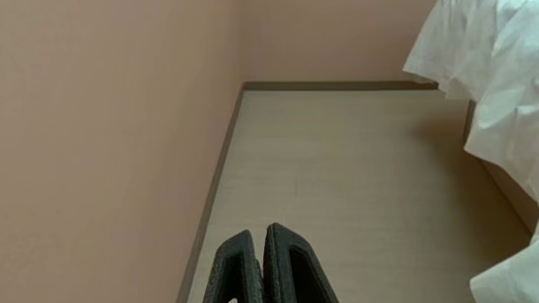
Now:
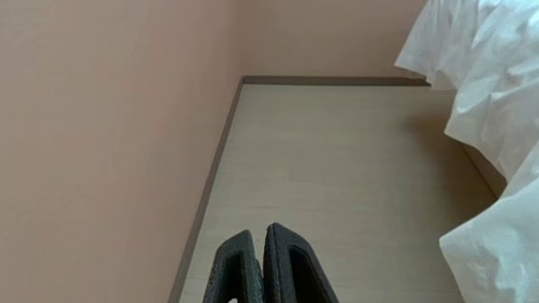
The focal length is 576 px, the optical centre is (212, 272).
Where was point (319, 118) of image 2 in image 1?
[324, 126]
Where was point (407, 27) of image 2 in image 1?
[415, 30]
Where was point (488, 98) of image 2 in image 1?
[514, 112]
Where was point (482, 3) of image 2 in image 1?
[502, 5]
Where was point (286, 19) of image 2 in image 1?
[289, 23]
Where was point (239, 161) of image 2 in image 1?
[242, 173]
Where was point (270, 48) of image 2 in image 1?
[273, 53]
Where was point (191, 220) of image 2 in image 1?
[191, 242]
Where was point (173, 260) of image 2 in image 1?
[172, 288]
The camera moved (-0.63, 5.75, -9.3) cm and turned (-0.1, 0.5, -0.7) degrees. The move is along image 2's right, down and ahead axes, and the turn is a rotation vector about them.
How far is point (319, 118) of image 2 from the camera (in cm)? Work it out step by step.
In image 1: (324, 126)
Lens distortion: small
With the camera's turn undone = (324, 126) rotated by (0.1, -0.5, 0.7) degrees = (321, 127)
Parallax in y = 127 - 118 = 9 px, too small to triangulate
Depth ≈ 249.3 cm
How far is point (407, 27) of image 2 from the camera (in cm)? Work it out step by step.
In image 1: (415, 30)
Lens distortion: small
With the camera's turn undone = (415, 30) rotated by (0.1, -0.5, 0.7) degrees = (412, 32)
Parallax in x = 412 - 407 = 5 px, too small to triangulate
Depth ≈ 278.3 cm
